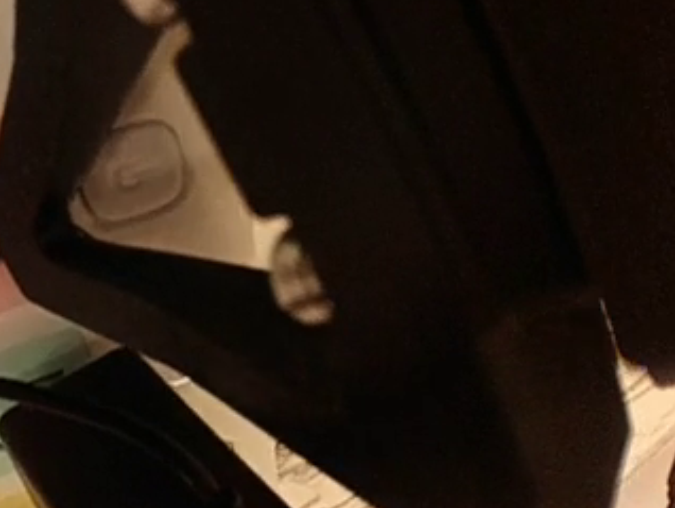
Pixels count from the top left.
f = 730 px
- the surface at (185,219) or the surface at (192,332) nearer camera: surface at (192,332)
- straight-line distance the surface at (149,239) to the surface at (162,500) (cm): 3.9
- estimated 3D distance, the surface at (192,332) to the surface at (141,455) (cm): 4.8
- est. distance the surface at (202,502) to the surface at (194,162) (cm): 4.8
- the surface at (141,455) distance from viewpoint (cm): 10.4
